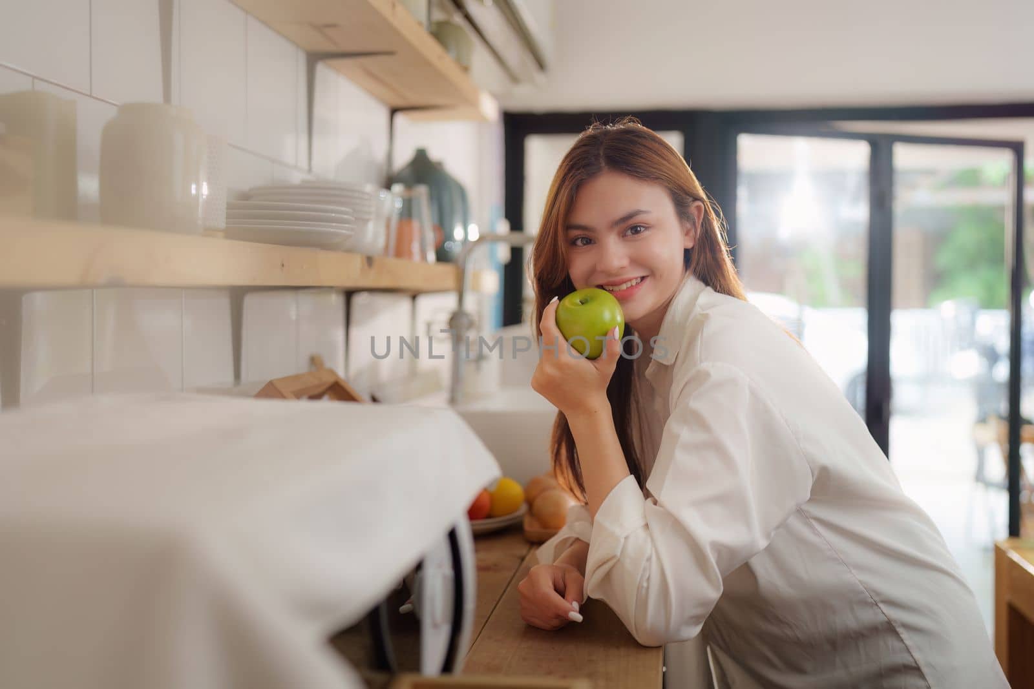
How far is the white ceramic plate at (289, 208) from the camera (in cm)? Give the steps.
Opposite edges: (226, 205), (352, 210)
Physical size ≈ 16.6 cm
Apparent size = √((352 − 226)² + (210 − 205)²) = 126 px
Focal length ≈ 780 px
Distance = focal length × physical size / apparent size = 780 × 16.6 / 126 = 102.8 cm
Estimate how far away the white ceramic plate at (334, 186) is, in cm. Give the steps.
Opposite edges: (299, 181), (378, 190)
Physical size ≈ 11.8 cm
Apparent size = √((378 − 299)² + (190 − 181)²) = 80 px
Distance = focal length × physical size / apparent size = 780 × 11.8 / 80 = 115.0 cm
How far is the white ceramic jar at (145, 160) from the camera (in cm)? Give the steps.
Opposite edges: (152, 103), (152, 230)
Physical size ≈ 13.1 cm
Apparent size = 230 − 103 = 127 px
Distance = focal length × physical size / apparent size = 780 × 13.1 / 127 = 80.5 cm
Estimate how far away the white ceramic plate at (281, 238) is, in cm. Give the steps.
Opposite edges: (224, 229), (350, 240)
Physical size ≈ 16.7 cm
Apparent size = √((350 − 224)² + (240 − 229)²) = 126 px
Distance = focal length × physical size / apparent size = 780 × 16.7 / 126 = 103.4 cm
